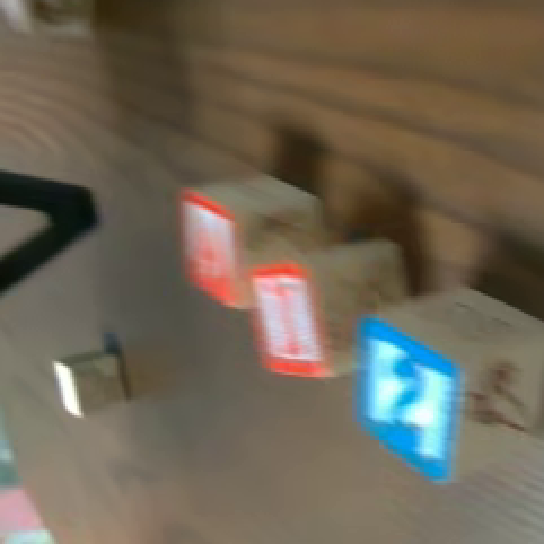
If a crop box centered on the cube at column 317, row 287 were slid until it was centered on the block at column 457, row 353, would it slide left or right?
right
If you flipped this picture across its vertical axis, on which side of the block at column 457, row 353 would the cube at column 317, row 287 be: left or right?
right
